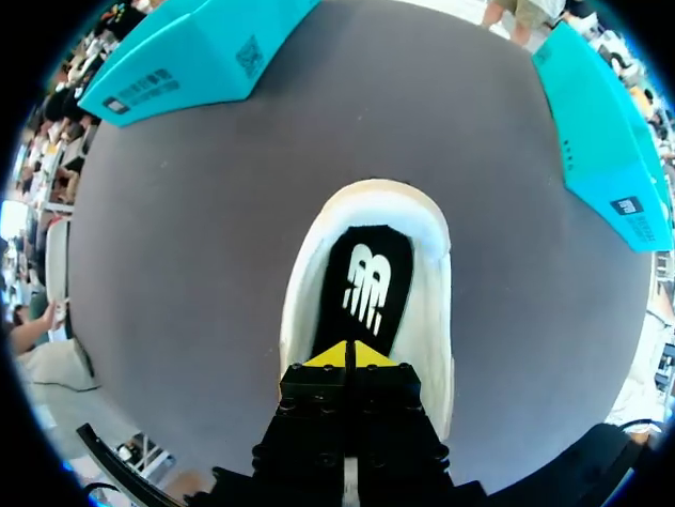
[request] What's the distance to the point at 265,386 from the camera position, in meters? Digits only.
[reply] 0.197
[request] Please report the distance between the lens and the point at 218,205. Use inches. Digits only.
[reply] 8.0
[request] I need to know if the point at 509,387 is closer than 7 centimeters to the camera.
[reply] No
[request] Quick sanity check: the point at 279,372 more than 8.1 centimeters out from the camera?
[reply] Yes
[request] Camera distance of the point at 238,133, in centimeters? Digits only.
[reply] 20.3
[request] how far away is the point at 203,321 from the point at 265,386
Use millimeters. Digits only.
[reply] 95
